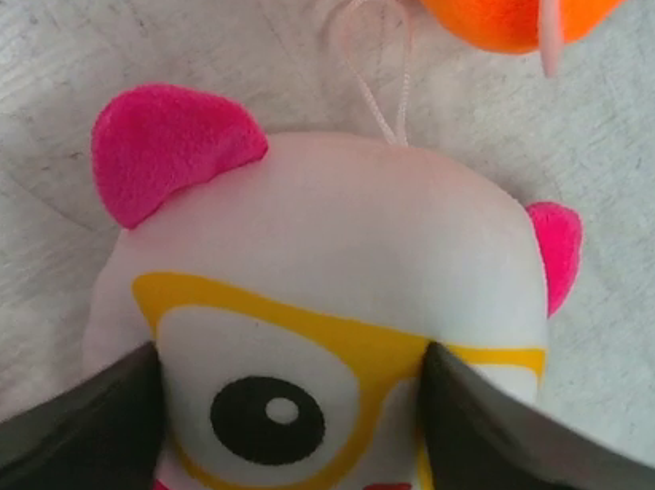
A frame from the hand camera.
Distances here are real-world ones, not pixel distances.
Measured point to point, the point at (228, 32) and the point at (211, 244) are 73 millimeters apart.
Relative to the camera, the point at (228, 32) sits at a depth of 169 millimeters.
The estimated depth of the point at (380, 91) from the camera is 189 millimeters.
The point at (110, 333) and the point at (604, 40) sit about 181 millimeters from each other.
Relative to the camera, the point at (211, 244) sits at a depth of 123 millimeters.
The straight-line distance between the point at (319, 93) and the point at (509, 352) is 92 millimeters.
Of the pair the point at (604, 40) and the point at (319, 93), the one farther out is the point at (604, 40).
